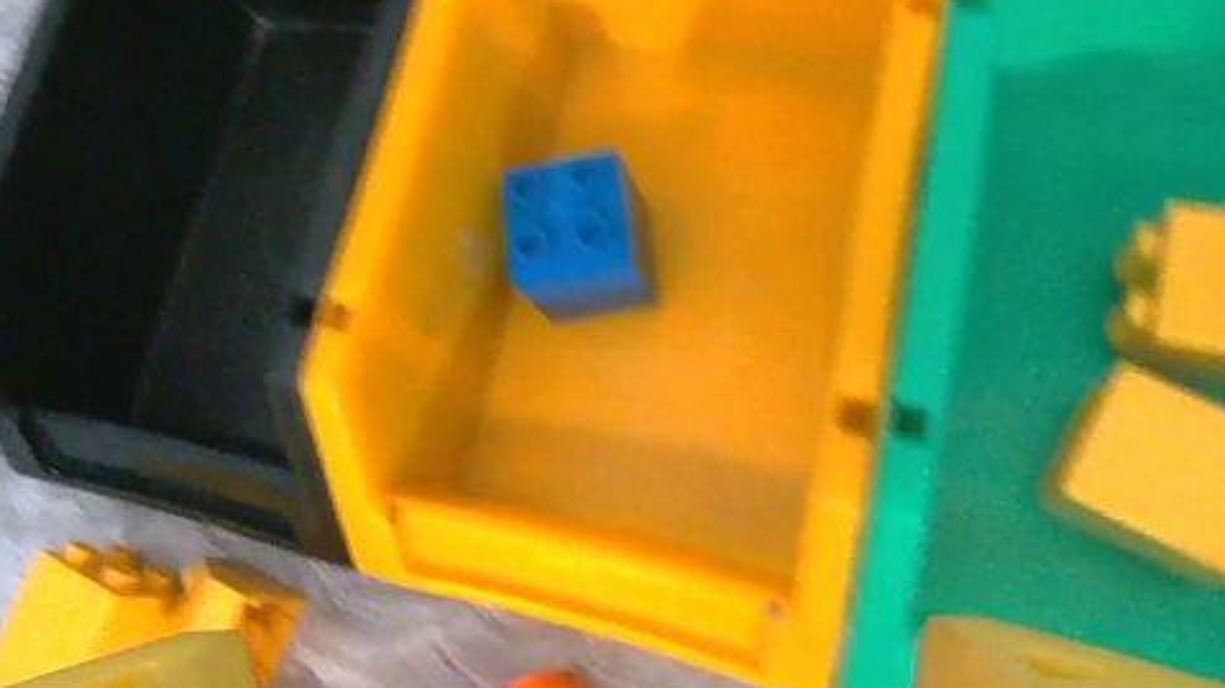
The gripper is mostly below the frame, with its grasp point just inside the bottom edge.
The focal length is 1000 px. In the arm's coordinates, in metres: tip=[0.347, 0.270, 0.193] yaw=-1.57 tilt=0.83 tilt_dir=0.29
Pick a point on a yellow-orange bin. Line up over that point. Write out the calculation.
Yellow-orange bin: pixel (699, 374)
Going straight down, the gripper lands at: (771, 659)
Error right in the image ≈ -0.019 m
Error up in the image ≈ 0.073 m
Image right, in the arm's axes = (cos(yaw), sin(yaw)) = (cos(-1.57), sin(-1.57)) = (0.001, -1.000)
Image up, in the arm's axes = (-sin(yaw), cos(yaw)) = (1.000, 0.001)
Move = error right × image right + error up × image up = -0.019 × (0.001, -1.000) + 0.073 × (1.000, 0.001) = (0.073, 0.019) m
Target = tip + move = (0.347, 0.270) + (0.073, 0.019) = (0.420, 0.289) m
Length of the move = √(0.073² + 0.019²) = 0.075 m
Lined up already (within 0.02 m)? 0.075 ≥ 0.02, so no
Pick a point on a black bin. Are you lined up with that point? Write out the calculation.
Black bin: pixel (139, 193)
Going straight down, the gripper lands at: (771, 659)
Error right in the image ≈ -0.187 m
Error up in the image ≈ 0.141 m
Image right, in the arm's axes = (cos(yaw), sin(yaw)) = (cos(-1.57), sin(-1.57)) = (0.001, -1.000)
Image up, in the arm's axes = (-sin(yaw), cos(yaw)) = (1.000, 0.001)
Move = error right × image right + error up × image up = -0.187 × (0.001, -1.000) + 0.141 × (1.000, 0.001) = (0.141, 0.187) m
Target = tip + move = (0.347, 0.270) + (0.141, 0.187) = (0.488, 0.457) m
Length of the move = √(0.141² + 0.187²) = 0.234 m
Lined up (within 0.02 m)? 0.234 ≥ 0.02, so no
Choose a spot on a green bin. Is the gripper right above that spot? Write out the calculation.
Green bin: pixel (1083, 65)
Going straight down, the gripper lands at: (771, 659)
Error right in the image ≈ 0.089 m
Error up in the image ≈ 0.143 m
Image right, in the arm's axes = (cos(yaw), sin(yaw)) = (cos(-1.57), sin(-1.57)) = (0.001, -1.000)
Image up, in the arm's axes = (-sin(yaw), cos(yaw)) = (1.000, 0.001)
Move = error right × image right + error up × image up = 0.089 × (0.001, -1.000) + 0.143 × (1.000, 0.001) = (0.143, -0.089) m
Target = tip + move = (0.347, 0.270) + (0.143, -0.089) = (0.490, 0.181) m
Length of the move = √(0.143² + (-0.089)²) = 0.168 m
Lined up (within 0.02 m)? 0.168 ≥ 0.02, so no
